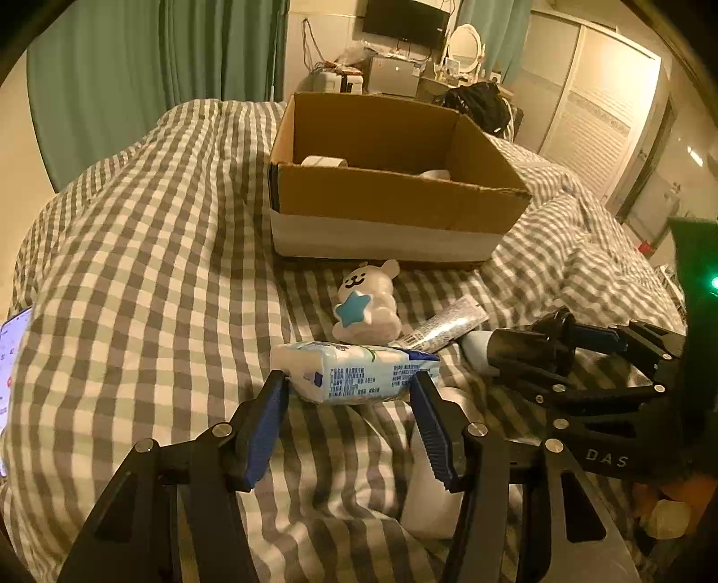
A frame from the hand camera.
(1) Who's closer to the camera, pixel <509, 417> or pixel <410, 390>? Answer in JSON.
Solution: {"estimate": "pixel <410, 390>"}
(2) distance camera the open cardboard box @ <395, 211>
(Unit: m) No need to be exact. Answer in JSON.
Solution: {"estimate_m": 0.19}
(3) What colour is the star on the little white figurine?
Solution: The star is blue.
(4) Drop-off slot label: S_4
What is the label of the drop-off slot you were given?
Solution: The drop-off slot label is S_4.
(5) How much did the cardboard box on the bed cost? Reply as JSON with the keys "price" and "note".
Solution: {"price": null, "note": "The photo doesn't show what the box cost, so I can't tell."}
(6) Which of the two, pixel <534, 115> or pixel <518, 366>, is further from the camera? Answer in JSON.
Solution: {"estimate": "pixel <534, 115>"}
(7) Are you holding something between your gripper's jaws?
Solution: Yes, a small packet.
